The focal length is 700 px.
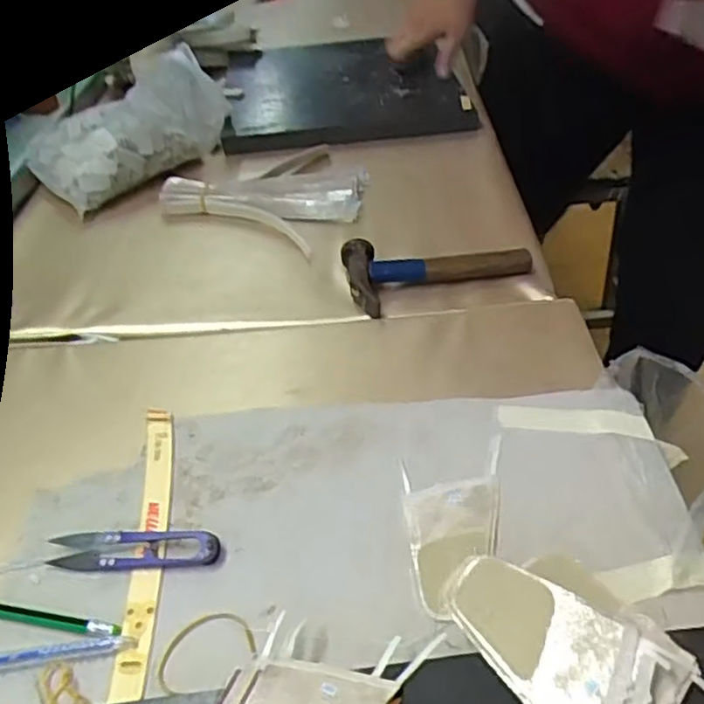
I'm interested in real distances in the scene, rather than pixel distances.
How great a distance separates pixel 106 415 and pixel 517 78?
2.356 ft

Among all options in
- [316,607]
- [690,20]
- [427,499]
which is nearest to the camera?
[316,607]

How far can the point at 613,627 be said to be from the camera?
1.034 feet

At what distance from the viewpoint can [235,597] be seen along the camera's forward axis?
0.39 metres

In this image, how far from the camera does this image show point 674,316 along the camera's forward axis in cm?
148.5

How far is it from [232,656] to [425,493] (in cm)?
14.4

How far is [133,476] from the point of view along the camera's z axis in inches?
18.06

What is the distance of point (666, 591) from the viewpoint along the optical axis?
0.37 metres

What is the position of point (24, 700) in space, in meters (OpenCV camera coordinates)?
(-0.164, 0.175, 0.351)

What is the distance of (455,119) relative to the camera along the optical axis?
2.676 feet

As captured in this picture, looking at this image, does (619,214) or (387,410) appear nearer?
(387,410)

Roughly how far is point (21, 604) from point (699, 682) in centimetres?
34.7

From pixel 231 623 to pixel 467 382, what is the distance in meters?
0.23

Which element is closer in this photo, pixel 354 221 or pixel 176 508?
pixel 176 508

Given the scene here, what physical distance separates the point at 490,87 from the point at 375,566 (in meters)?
0.77

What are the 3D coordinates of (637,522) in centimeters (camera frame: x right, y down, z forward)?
(16.4, 9.8, 40.2)

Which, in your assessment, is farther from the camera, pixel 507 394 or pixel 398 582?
pixel 507 394

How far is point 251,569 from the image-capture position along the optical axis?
39.9 centimetres

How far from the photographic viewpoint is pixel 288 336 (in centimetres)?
56.4

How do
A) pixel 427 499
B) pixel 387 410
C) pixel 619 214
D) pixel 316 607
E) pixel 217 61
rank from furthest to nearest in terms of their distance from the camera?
pixel 619 214
pixel 217 61
pixel 387 410
pixel 427 499
pixel 316 607

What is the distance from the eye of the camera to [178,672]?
35.8cm

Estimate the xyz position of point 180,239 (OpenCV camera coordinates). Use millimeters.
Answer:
(-170, -111, 694)

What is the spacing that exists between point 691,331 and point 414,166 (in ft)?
3.37
